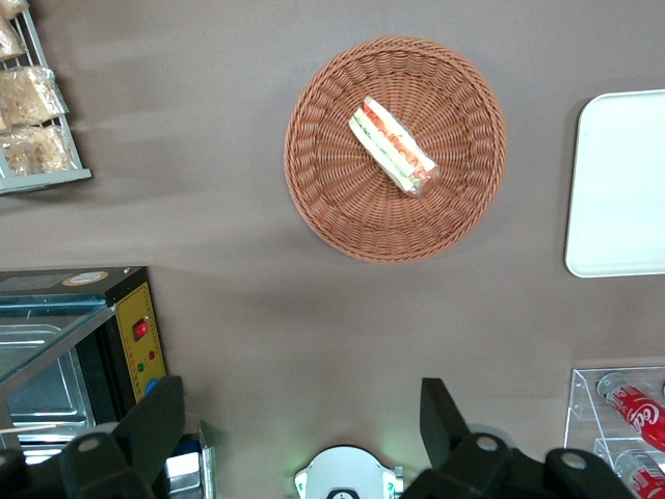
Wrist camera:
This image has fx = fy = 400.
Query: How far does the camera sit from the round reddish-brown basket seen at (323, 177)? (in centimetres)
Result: 59.0
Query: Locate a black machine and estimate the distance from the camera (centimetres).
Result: (72, 344), 46.5 cm
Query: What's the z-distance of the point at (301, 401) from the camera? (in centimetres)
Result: 71.4
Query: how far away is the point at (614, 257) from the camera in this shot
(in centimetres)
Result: 61.3
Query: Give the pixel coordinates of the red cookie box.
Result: not in this picture
